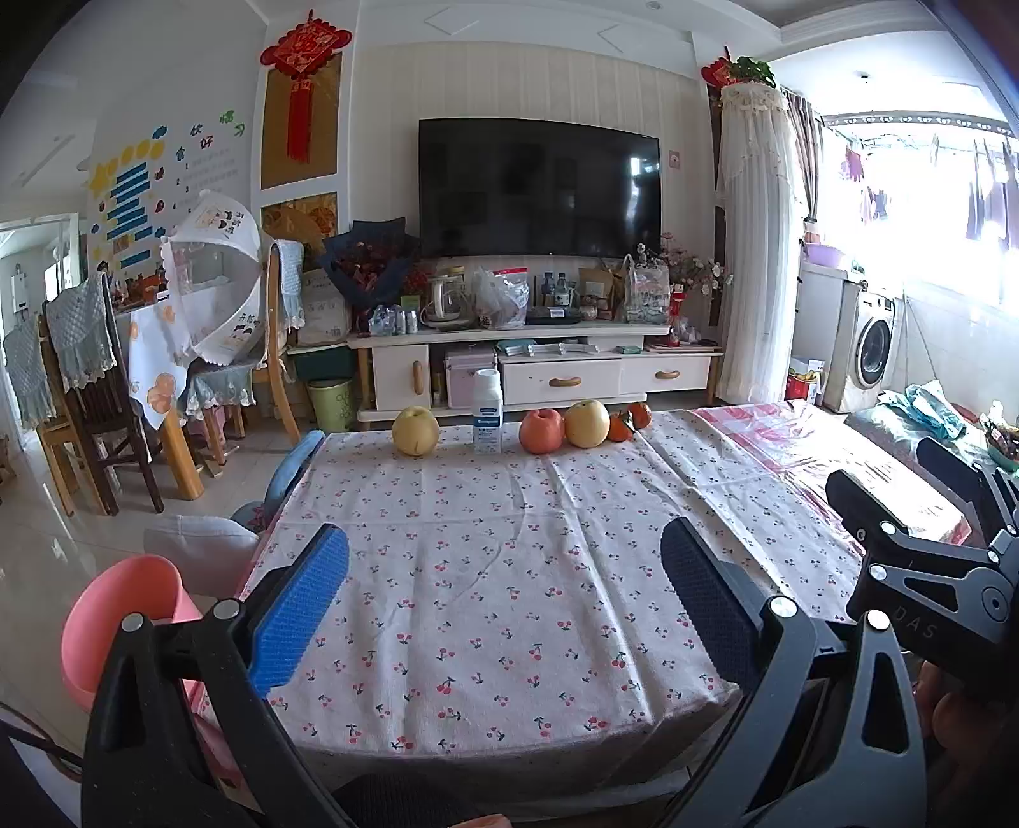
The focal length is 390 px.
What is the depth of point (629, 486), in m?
0.55
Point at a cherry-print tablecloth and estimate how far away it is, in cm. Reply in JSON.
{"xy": [510, 574], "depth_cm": 40.1}
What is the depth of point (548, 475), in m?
0.58
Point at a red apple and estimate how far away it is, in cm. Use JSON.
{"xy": [542, 430], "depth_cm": 62.3}
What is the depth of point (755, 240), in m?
1.49
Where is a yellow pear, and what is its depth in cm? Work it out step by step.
Position in the image: (416, 430)
Opposite edges: (416, 406), (416, 457)
Size in the image = 457 − 406 = 51 px
True size ≈ 8.5 cm
Depth = focal length × true size / size in the image = 390 × 8.5 / 51 = 65.0 cm
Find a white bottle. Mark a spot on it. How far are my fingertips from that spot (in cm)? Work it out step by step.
Where the fingertips would meet: pixel (503, 517), depth ≈ 13.1 cm
White bottle: pixel (488, 411), depth ≈ 62.0 cm
Ahead = object depth − fingertip depth = 62.0 − 13.1 = 48.9 cm
Right of the fingertips ≈ -2.5 cm
Down from the fingertips ≈ -4.1 cm
Straight-line distance = √(ahead² + right² + down²) = √(48.9² + (-2.5)² + (-4.1)²) = 49.1 cm
